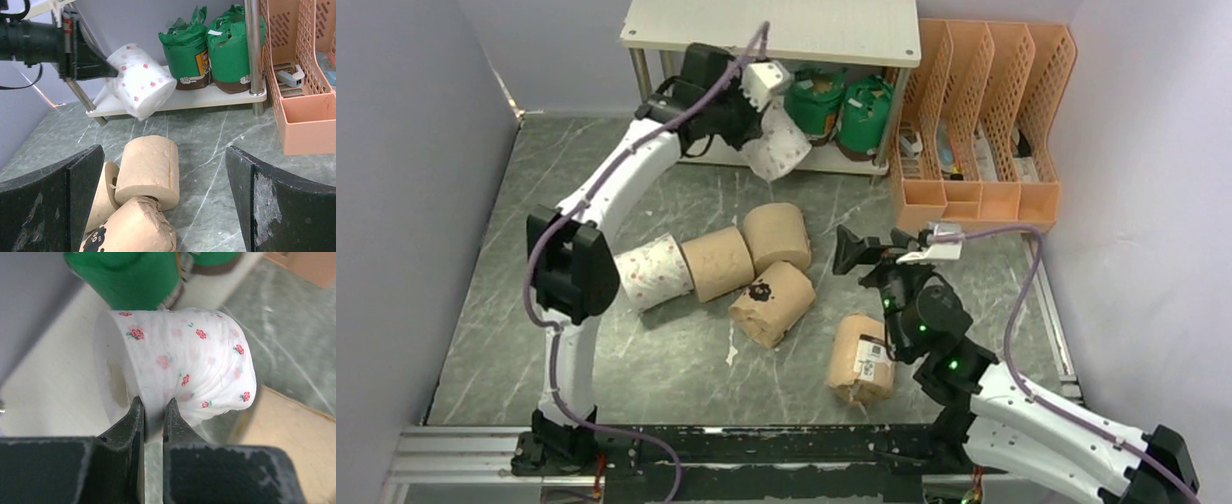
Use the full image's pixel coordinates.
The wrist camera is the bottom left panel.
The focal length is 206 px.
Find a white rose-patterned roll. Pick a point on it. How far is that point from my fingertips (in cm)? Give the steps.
Where the fingertips would meet: at (169, 405), depth ~ 14.9 cm
White rose-patterned roll: at (193, 367), depth ~ 14.4 cm
Ahead = object depth - fingertip depth = 14.4 - 14.9 = -0.5 cm
Right of the fingertips ~ 1.7 cm
Down from the fingertips ~ -2.7 cm
Distance = sqrt(ahead**2 + right**2 + down**2) = sqrt((-0.5)**2 + 1.7**2 + (-2.7)**2) = 3.2 cm
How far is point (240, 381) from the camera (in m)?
0.167
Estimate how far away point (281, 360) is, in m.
0.332
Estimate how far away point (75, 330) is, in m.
0.335
